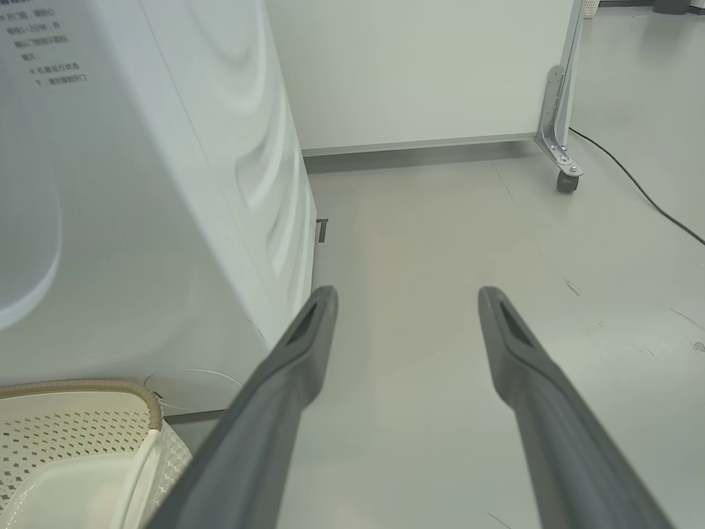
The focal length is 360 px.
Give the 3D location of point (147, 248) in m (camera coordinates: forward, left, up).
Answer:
(0.297, 0.158, 0.012)

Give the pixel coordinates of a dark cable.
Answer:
[695, 235]

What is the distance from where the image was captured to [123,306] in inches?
13.36

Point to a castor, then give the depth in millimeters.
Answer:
(567, 180), 779 millimeters

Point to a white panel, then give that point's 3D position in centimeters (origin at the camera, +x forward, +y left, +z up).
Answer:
(424,73), at (80.1, -15.6, 41.5)

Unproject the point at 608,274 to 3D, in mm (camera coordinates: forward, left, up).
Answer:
(601, -461, -16)

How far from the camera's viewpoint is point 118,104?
0.229 metres

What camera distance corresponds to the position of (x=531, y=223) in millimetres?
737

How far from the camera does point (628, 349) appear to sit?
0.483 meters

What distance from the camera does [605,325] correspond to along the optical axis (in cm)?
52.2

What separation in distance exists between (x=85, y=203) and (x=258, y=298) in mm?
161

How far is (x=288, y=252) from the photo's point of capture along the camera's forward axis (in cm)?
53.1

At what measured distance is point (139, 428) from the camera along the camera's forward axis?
17.30 inches

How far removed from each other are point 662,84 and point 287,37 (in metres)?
1.423

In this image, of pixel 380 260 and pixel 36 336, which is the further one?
pixel 380 260

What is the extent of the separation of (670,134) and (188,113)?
127.6cm

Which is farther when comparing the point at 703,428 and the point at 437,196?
the point at 437,196

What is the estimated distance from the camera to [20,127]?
9.76 inches

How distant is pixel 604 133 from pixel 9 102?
1.263 metres

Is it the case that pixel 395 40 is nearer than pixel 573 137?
Yes
